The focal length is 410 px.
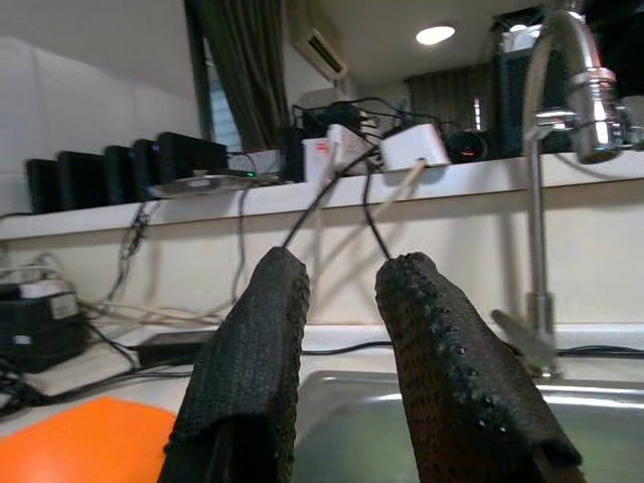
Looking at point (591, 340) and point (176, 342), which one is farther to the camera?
point (176, 342)

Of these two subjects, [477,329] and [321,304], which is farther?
[321,304]

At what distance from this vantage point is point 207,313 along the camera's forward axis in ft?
2.02

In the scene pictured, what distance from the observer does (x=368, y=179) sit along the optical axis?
49.4 cm

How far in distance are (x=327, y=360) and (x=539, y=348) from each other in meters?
0.26

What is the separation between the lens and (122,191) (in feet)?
2.38

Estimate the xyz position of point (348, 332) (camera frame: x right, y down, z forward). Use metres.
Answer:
(0.037, 0.134, 0.561)

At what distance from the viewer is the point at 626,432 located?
377 millimetres

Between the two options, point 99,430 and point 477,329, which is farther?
point 99,430

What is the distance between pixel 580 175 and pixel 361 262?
0.27m

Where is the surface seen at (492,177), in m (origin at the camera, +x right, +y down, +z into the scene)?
(0.195, -0.068, 0.459)

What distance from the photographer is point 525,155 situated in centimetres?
41.2

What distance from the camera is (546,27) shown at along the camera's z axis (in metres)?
0.32

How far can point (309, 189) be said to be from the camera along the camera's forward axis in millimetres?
525

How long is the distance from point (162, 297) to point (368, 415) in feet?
1.31

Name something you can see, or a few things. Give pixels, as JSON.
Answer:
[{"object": "tap", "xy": [565, 81]}]

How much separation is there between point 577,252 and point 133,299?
2.170 ft

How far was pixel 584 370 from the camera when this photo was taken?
436 millimetres
